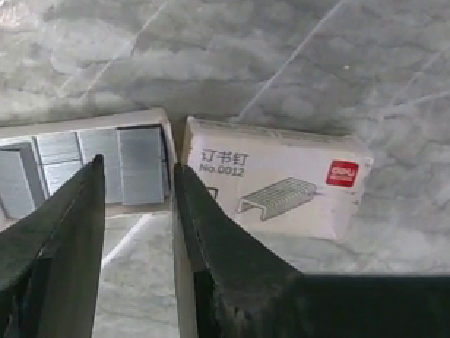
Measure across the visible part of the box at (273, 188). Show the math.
True span ≈ 3.1 cm
Edge pixels: (268, 233), (280, 130)
Span in pixels = sqrt((280 - 268)^2 + (233 - 130)^2) = 104 px
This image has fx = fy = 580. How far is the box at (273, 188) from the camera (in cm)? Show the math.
Distance from the camera = focal length * true span / span in pixels = 580 * 3.1 / 104 = 17.3 cm
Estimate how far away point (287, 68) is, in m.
0.173
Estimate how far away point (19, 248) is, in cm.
8.9
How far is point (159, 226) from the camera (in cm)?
19.3
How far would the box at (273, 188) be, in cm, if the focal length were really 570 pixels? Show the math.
Distance from the camera = focal length * true span / span in pixels = 570 * 3.1 / 104 = 17.0 cm
